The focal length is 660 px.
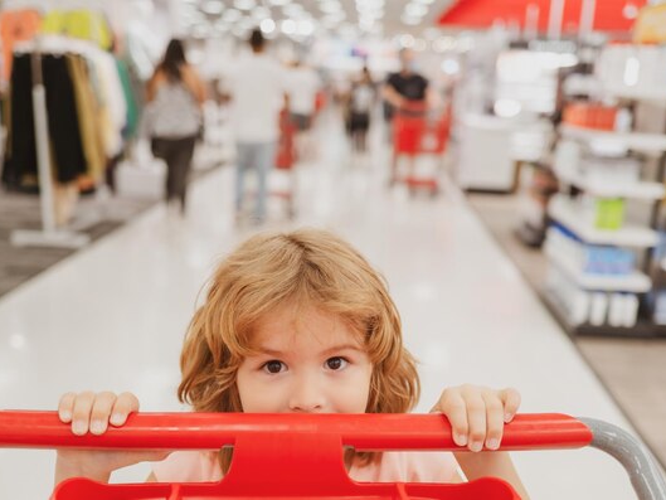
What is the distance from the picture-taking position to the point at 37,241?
19.2 ft

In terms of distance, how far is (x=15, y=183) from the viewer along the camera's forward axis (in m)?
5.77

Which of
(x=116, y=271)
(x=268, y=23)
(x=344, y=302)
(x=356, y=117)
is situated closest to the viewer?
(x=344, y=302)

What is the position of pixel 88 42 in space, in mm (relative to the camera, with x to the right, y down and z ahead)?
(-2495, -2122, 6778)

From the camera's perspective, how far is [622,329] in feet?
14.1

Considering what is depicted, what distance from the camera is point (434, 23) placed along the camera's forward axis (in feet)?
102

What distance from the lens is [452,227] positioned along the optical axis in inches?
288

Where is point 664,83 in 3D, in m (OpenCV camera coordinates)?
(2.02, -1.01, 4.06)

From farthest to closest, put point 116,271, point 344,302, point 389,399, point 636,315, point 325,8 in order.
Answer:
1. point 325,8
2. point 116,271
3. point 636,315
4. point 389,399
5. point 344,302

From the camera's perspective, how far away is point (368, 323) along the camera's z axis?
44.4 inches

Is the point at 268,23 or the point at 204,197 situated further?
the point at 268,23

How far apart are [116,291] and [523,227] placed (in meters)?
4.22

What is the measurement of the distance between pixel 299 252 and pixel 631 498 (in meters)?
2.09

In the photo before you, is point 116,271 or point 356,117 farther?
point 356,117

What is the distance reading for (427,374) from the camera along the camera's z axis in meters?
3.55

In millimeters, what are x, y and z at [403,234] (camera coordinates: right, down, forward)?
(721, -154, 6799)

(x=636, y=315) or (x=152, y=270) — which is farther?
(x=152, y=270)

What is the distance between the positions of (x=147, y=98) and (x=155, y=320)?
9.98ft

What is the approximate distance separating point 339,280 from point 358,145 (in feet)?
37.4

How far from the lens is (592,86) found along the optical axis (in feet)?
18.5

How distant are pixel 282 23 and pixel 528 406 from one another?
37.3m

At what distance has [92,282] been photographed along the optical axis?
496 cm

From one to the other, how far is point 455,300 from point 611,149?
1.49 metres
